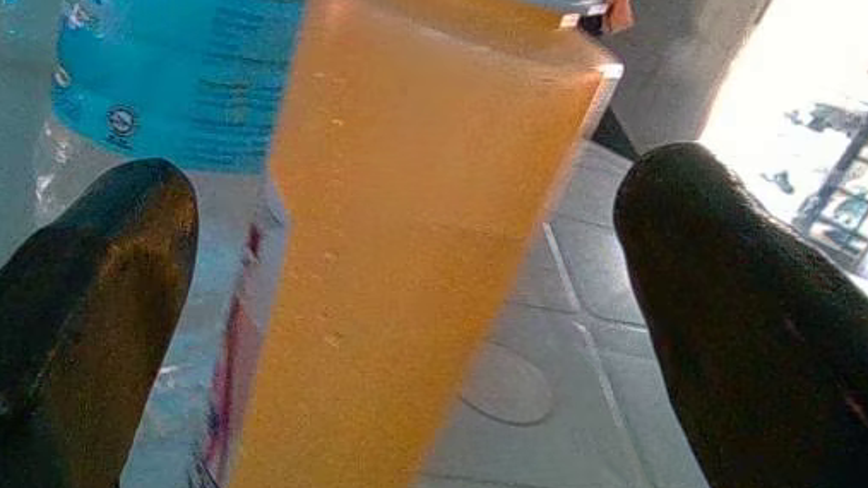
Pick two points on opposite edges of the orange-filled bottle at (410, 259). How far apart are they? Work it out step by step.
True size ≈ 4.4 cm
Endpoints: (255, 219), (510, 285)
Size in pixels = √((510 − 255)² + (285 − 219)²) = 263 px
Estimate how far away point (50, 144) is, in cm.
16.7
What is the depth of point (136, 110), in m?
0.148
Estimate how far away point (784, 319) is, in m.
0.067
